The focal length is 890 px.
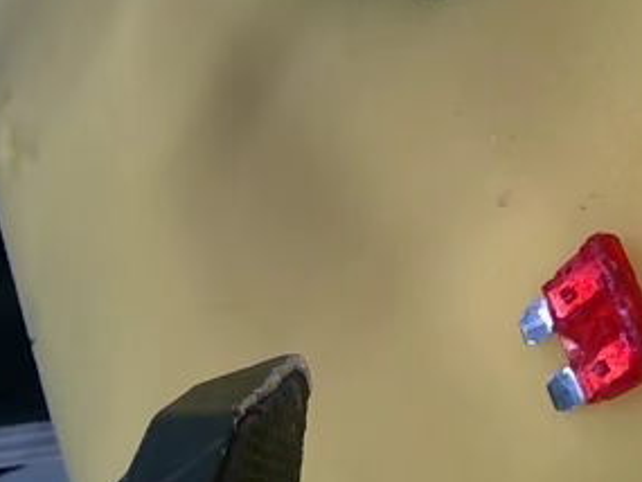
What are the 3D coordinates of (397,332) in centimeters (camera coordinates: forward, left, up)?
(13.7, -1.2, -1.4)

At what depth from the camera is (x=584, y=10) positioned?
115 millimetres

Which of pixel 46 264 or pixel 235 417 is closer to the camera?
pixel 235 417

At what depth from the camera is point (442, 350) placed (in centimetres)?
12.9

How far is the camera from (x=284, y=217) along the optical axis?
0.543 ft

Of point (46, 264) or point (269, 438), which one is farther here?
point (46, 264)

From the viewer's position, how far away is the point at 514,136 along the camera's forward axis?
122mm

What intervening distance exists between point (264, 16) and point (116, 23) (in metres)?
0.071

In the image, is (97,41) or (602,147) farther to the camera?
(97,41)

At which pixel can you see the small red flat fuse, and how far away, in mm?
[600,323], 106 mm

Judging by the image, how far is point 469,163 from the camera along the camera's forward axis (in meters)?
0.129

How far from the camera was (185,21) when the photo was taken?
203mm

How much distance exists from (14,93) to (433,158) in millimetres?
197

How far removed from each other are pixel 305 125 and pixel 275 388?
2.94 inches

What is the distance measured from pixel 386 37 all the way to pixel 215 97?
0.054 m

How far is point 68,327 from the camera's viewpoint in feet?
0.818

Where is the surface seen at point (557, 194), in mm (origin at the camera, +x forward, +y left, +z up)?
(116, -31, 6)

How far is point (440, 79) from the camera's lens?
0.442 feet
